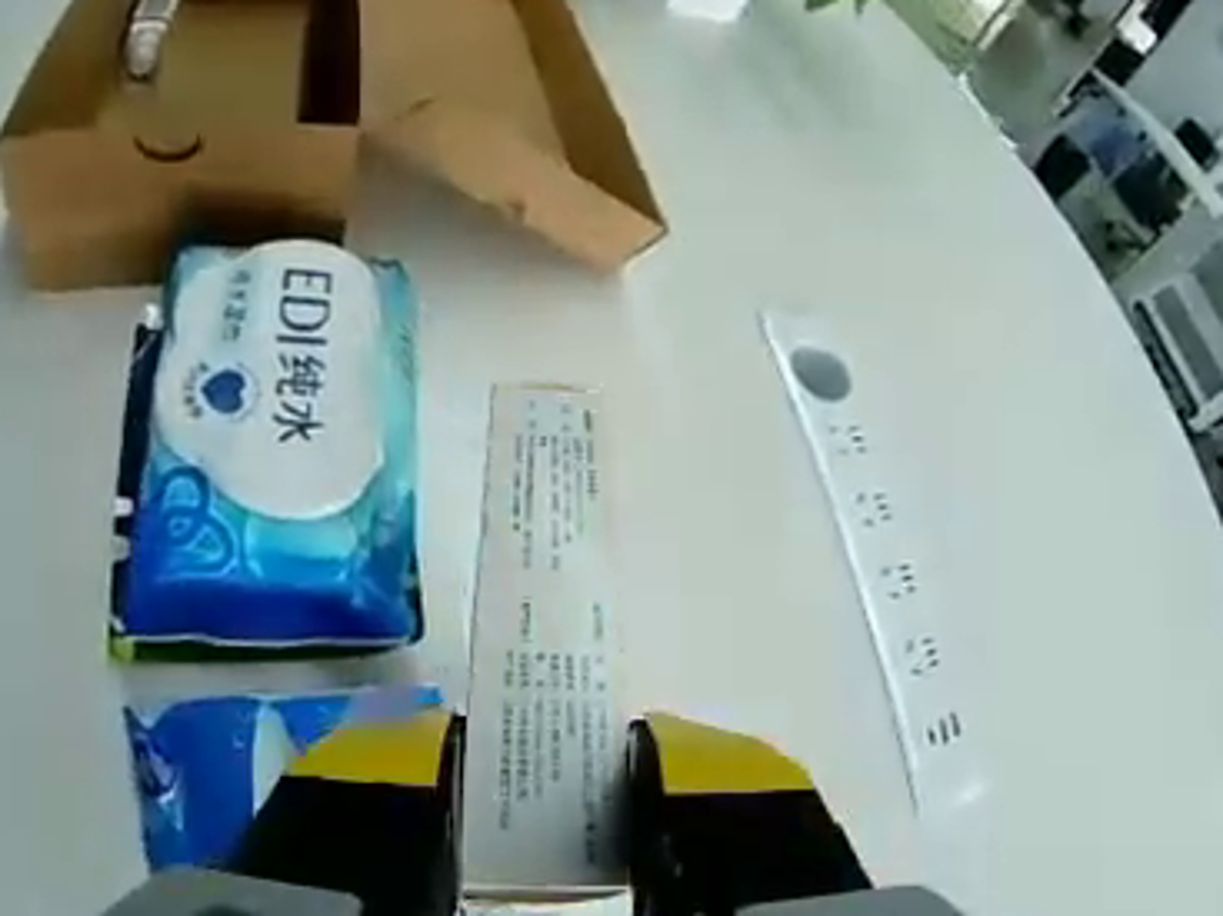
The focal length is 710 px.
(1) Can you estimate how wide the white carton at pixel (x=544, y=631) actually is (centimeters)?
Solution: 2.5 centimeters
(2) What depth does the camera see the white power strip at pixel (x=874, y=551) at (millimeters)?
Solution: 332 millimeters
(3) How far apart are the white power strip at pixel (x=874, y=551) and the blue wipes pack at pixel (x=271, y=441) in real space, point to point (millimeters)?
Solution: 293 millimeters
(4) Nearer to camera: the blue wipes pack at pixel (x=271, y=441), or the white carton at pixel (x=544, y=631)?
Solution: the white carton
